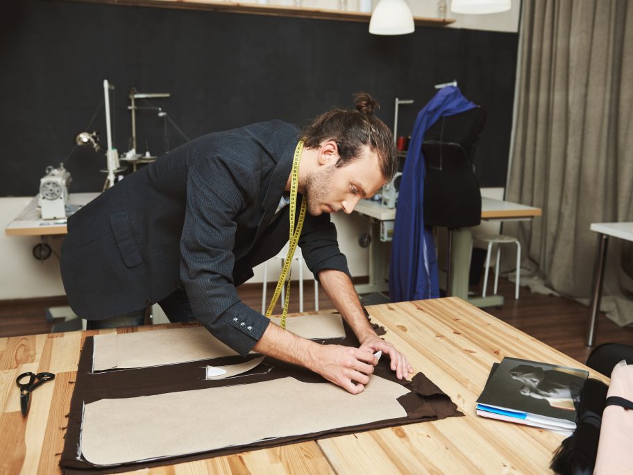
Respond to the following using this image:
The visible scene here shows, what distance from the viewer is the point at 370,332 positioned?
1447 millimetres

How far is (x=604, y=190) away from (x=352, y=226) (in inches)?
78.1

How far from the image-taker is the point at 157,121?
4138 mm

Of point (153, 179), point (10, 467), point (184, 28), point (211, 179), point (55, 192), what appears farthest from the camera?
point (184, 28)

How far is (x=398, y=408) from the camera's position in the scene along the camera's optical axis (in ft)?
3.72

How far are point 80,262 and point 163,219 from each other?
12.2 inches

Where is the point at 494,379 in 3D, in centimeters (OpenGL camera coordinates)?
(41, -33, -124)

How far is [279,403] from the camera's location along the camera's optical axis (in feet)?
3.71

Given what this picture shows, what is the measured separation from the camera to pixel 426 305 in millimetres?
1793

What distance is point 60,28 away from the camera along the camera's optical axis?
12.5 ft

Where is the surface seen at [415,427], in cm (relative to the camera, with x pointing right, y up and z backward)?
(20, -38, -109)

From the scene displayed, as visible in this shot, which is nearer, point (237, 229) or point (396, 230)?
point (237, 229)

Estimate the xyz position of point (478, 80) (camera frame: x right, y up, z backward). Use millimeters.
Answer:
(1453, 1409, -4845)

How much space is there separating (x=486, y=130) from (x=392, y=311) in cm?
369

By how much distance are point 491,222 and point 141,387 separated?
4.46 meters

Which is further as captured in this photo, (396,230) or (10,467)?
(396,230)

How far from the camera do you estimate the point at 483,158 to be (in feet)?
16.5

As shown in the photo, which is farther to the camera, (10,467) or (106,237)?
(106,237)

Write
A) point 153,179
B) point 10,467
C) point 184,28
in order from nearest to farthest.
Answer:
point 10,467 < point 153,179 < point 184,28

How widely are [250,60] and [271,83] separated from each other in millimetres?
231

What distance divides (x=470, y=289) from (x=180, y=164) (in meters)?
3.70

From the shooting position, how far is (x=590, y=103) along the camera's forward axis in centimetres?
408

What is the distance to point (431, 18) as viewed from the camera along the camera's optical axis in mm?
4518
